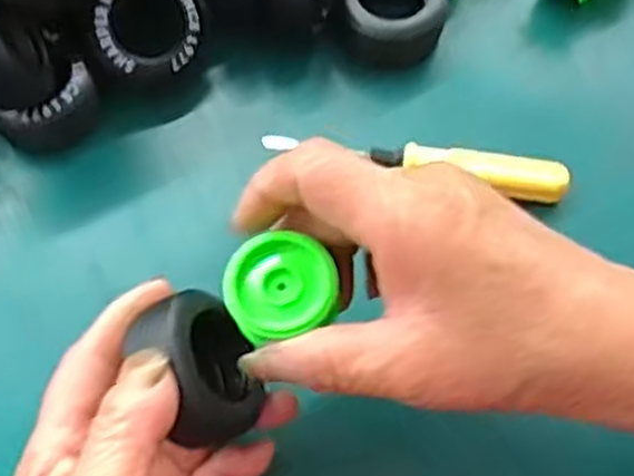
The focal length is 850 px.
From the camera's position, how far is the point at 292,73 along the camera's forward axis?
1.278ft

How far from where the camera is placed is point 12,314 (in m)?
0.34

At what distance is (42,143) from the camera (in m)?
0.36

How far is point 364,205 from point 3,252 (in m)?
0.18

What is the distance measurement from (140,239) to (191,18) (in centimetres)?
9.8

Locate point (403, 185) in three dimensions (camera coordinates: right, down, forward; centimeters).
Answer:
(2.4, -1.4, 23.7)

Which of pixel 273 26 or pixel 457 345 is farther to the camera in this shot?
pixel 273 26

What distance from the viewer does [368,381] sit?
0.24m

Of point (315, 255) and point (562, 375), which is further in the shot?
point (315, 255)

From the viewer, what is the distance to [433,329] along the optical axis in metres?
0.23

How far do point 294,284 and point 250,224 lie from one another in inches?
0.92

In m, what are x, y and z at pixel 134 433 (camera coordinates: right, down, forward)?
(-0.050, 0.054, 0.229)

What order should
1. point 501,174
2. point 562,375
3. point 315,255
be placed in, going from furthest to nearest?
point 501,174
point 315,255
point 562,375

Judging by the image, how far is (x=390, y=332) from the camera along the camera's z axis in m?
0.24

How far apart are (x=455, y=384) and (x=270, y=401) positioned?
0.08 meters

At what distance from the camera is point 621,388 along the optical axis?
230 millimetres

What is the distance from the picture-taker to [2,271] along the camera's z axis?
1.133 feet

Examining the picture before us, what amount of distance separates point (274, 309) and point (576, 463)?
0.15 metres

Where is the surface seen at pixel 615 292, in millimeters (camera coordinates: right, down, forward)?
(84, 16, 239)

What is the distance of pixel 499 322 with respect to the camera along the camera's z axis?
0.23 metres

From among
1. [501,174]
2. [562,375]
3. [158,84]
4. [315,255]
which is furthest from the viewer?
[158,84]

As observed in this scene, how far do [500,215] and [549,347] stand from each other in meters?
0.04

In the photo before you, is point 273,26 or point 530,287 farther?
point 273,26
